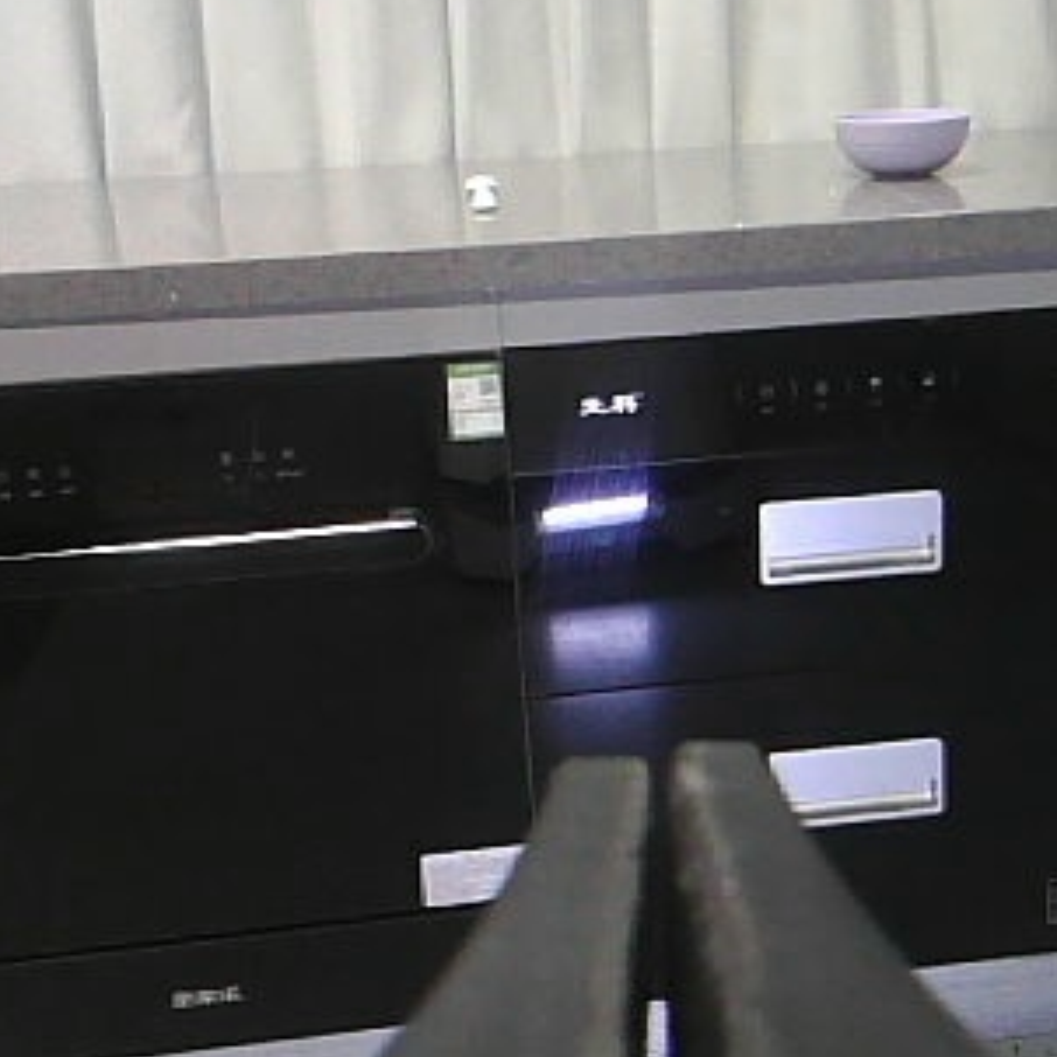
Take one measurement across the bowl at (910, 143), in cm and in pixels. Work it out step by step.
Actual size ≈ 11.8 cm
Opposite edges: (838, 143), (964, 143)
Size in the image = 964 - 838 = 126 px
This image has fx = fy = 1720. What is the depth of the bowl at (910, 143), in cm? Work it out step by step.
Depth = focal length · actual size / size in the image = 1720 · 11.8 / 126 = 161.1 cm
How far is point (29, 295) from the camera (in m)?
1.352
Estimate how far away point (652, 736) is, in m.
1.531
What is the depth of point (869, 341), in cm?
145.9
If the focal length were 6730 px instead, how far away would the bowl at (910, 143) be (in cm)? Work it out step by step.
Depth = focal length · actual size / size in the image = 6730 · 11.8 / 126 = 630.3 cm
